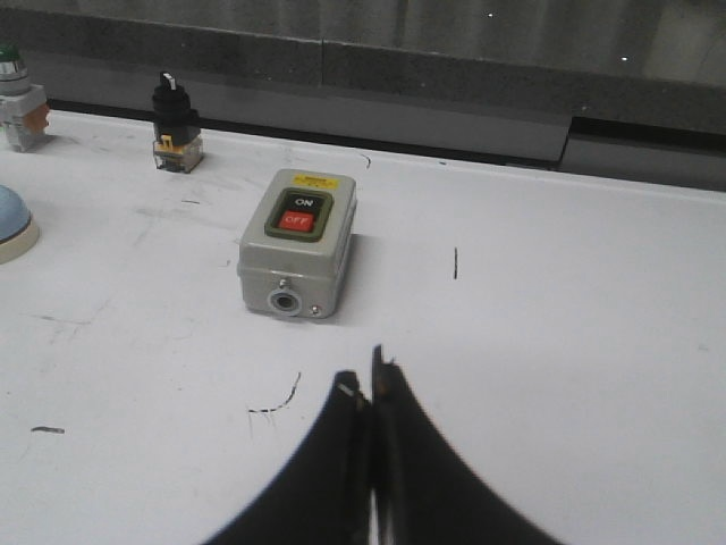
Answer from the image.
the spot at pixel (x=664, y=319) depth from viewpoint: 36.2 cm.
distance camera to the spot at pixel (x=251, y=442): 26.8 cm.
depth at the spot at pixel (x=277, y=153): 51.1 cm.
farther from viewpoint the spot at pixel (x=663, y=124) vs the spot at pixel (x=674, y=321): The spot at pixel (x=663, y=124).
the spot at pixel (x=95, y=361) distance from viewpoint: 30.1 cm.
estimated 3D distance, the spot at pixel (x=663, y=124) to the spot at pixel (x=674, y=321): 19.5 cm.
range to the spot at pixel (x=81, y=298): 34.0 cm.
